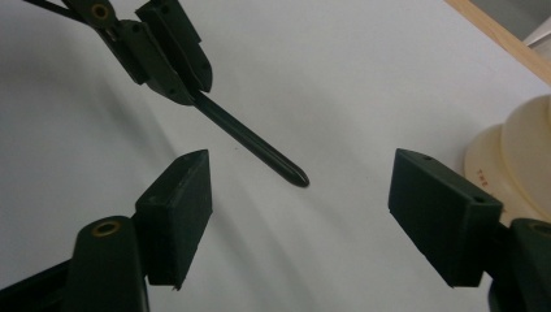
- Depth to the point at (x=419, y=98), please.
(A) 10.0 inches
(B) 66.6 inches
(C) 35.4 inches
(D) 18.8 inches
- (A)
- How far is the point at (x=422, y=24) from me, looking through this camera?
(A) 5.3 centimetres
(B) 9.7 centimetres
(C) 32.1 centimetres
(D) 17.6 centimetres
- (C)
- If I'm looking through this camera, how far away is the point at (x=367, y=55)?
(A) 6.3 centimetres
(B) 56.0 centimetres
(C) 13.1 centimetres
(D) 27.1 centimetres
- (D)
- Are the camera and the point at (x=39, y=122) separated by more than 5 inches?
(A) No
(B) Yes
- (B)
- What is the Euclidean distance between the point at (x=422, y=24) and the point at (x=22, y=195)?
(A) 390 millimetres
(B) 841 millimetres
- (A)
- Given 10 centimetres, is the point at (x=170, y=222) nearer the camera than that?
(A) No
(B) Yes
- (B)
